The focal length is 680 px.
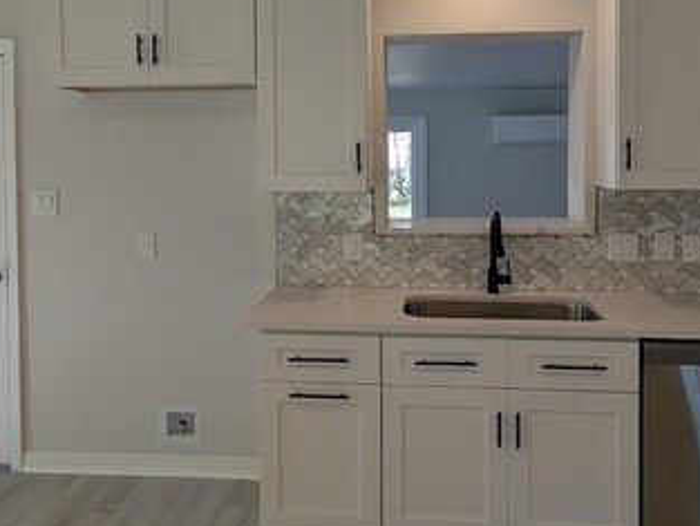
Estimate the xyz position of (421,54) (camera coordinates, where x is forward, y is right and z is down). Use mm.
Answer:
(5297, 581, -1697)

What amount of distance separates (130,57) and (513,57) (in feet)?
12.6

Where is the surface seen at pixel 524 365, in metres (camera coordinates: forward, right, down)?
(2.51, 0.63, 0.36)

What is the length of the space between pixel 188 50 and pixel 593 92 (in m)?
1.75

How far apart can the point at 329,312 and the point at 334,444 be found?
0.49 meters

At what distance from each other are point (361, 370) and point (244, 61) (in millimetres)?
1314

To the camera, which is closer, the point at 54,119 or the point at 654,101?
the point at 654,101

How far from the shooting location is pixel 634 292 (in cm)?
300

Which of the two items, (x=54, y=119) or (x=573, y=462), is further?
(x=54, y=119)

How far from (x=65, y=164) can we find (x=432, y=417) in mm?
2064

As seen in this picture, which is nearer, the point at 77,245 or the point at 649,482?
the point at 649,482

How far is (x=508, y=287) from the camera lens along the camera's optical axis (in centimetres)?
306

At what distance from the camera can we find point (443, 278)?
311cm

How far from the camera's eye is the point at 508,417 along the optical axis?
99.9 inches

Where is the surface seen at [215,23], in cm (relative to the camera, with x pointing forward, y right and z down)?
(269, -55, -99)

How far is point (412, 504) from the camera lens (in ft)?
8.64

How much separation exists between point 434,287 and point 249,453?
118 centimetres

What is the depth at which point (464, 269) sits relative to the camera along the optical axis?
3090mm

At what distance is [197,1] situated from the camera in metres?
2.68

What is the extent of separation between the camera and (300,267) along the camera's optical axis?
317 centimetres

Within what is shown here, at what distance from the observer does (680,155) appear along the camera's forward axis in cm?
259
